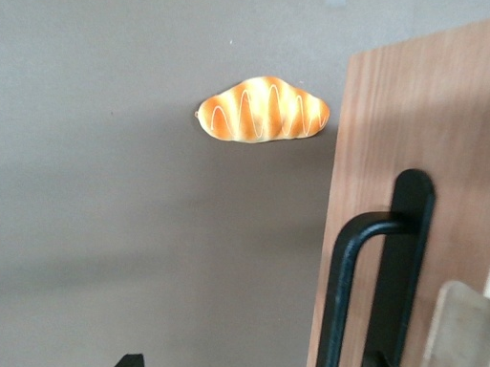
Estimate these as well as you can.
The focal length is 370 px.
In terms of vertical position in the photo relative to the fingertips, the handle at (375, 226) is further up.
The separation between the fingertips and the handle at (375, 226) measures 7.4 cm.
